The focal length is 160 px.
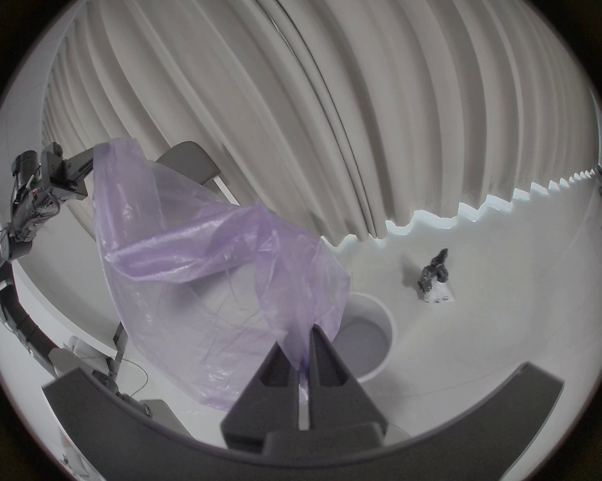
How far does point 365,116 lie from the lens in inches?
18.80

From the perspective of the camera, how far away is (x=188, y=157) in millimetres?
518

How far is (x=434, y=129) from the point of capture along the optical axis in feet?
1.353

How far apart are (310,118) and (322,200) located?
33.3 centimetres

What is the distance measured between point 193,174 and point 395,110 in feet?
2.542

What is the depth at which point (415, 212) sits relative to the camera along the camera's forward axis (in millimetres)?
741

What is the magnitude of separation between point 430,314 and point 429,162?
0.590 meters

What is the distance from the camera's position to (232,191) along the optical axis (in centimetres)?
74.4

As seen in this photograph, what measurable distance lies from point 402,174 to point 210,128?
832 mm

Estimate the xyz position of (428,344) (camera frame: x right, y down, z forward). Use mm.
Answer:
(411, 333, 382)

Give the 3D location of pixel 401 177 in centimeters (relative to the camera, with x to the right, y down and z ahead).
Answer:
(40.1, -25.2, 55.7)

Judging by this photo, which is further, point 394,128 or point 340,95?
point 394,128

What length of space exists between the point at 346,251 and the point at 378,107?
64.5cm

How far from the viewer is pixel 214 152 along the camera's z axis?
64.0 cm

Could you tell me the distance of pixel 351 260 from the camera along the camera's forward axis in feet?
2.523

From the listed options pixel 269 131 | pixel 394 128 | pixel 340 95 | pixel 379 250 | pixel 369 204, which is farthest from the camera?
pixel 379 250

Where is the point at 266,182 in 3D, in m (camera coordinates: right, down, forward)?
(-0.149, -0.251, 0.667)

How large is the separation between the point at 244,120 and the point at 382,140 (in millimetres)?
519

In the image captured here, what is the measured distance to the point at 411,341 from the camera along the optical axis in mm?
417

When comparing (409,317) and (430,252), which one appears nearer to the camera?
(409,317)

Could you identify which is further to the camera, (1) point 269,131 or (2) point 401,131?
(1) point 269,131

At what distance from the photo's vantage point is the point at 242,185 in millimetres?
763

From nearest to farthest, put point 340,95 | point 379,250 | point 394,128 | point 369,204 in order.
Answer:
1. point 340,95
2. point 394,128
3. point 369,204
4. point 379,250
